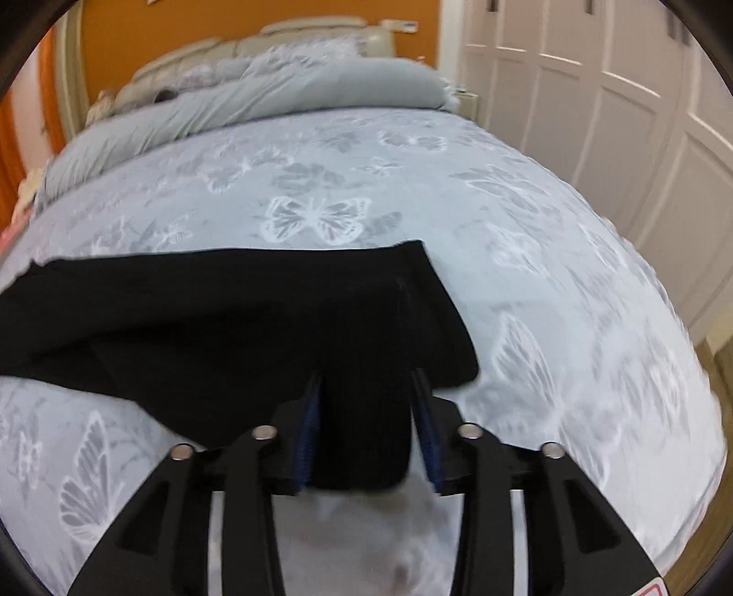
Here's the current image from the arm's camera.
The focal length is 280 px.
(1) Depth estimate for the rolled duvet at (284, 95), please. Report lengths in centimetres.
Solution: 59.4 centimetres
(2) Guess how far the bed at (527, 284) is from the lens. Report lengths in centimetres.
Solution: 21.0 centimetres
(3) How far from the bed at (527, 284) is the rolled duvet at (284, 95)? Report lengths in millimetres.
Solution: 772 millimetres
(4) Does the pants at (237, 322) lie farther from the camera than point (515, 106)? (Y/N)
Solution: N
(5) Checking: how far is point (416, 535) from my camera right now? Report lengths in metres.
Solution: 0.105 metres
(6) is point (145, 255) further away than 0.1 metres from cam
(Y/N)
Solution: Y
